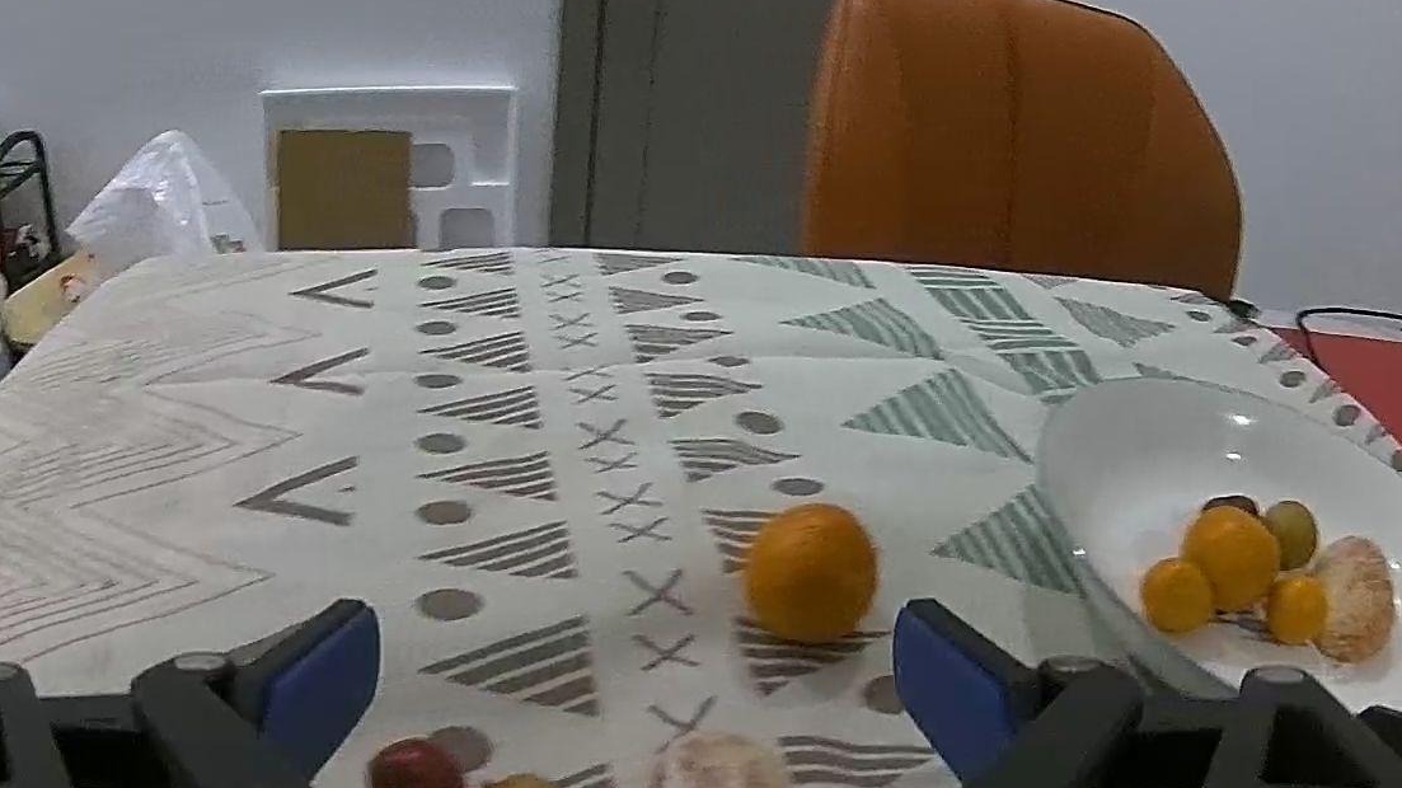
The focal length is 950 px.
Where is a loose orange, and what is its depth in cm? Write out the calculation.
Location: (812, 571)
Endpoints: (808, 503), (808, 645)
Span in pixels = 645 - 503 = 142 px
Real span ≈ 4.2 cm
Depth = focal length * real span / span in pixels = 950 * 4.2 / 142 = 28.1 cm
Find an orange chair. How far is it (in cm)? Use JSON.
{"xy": [1020, 139], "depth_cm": 78.7}
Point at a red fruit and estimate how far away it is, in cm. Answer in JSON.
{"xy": [418, 787], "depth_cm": 20.0}
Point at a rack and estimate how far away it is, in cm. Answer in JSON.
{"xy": [27, 149], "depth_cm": 147.4}
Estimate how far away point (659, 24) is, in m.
1.566
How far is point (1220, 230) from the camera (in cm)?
76.3
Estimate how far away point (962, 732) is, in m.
0.109
